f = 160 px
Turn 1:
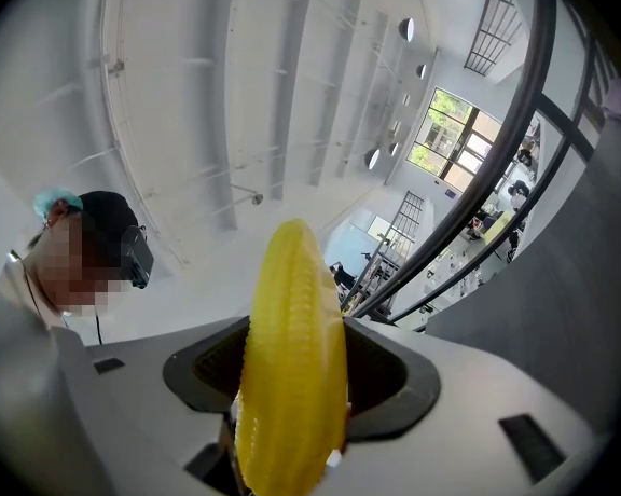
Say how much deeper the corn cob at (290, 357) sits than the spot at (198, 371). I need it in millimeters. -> around 21 mm
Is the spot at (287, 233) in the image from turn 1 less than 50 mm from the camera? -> no
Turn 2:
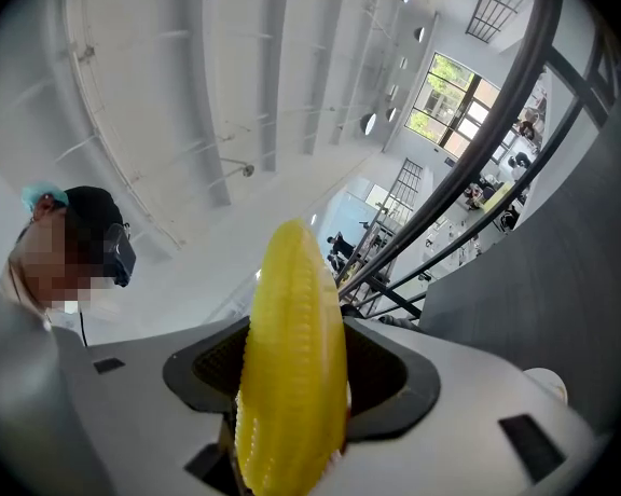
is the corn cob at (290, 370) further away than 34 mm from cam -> yes
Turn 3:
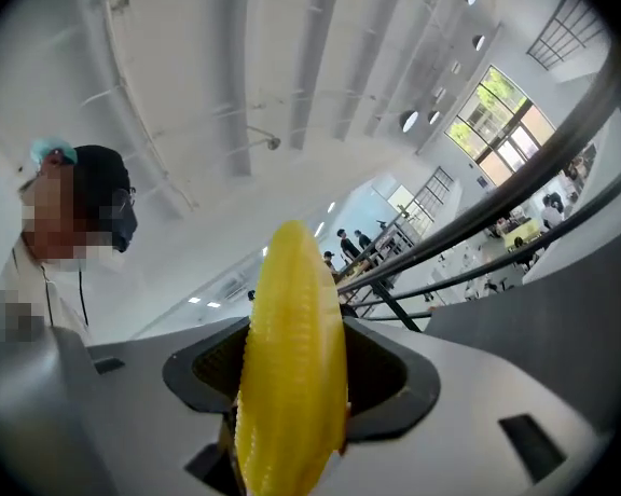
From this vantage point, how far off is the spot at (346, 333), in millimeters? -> around 80 mm
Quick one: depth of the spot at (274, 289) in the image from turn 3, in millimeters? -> around 77 mm
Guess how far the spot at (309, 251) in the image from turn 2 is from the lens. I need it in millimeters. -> around 90 mm
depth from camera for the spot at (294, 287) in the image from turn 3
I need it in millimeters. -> around 76 mm
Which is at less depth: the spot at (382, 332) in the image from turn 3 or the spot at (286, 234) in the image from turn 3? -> the spot at (382, 332) in the image from turn 3
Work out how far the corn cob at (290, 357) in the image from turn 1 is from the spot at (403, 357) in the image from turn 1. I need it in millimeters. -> around 53 mm
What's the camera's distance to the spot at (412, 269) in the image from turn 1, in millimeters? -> around 661 mm
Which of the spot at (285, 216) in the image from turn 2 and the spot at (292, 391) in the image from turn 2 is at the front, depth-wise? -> the spot at (292, 391) in the image from turn 2
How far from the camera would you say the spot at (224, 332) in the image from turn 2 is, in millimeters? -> around 62 mm
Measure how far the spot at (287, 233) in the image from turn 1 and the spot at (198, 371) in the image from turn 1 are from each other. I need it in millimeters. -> around 89 mm
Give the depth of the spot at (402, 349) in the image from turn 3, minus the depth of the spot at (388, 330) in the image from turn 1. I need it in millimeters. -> -30 mm
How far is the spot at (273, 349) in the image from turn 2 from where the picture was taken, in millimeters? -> around 62 mm
